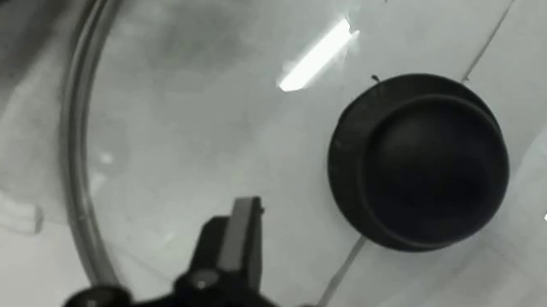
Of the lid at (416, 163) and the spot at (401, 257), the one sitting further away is the spot at (401, 257).
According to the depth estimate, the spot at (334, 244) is 23.9cm from the camera.
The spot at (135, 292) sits 24.4cm from the camera.
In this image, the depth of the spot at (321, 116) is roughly 23.4cm.
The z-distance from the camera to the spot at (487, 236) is 23.7cm.
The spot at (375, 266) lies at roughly 24.0cm from the camera.
